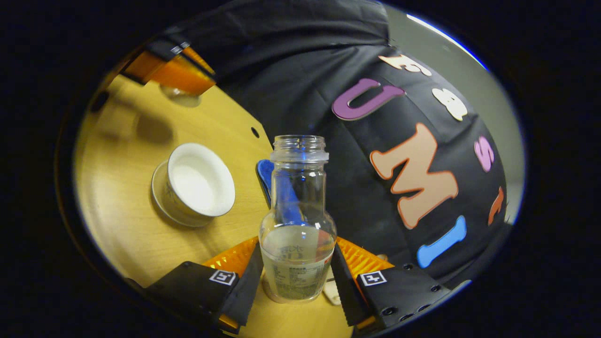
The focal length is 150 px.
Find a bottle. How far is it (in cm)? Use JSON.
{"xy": [297, 231], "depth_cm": 9.4}
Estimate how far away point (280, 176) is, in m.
0.095
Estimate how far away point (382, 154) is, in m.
0.500
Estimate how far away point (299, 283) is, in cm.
9.1
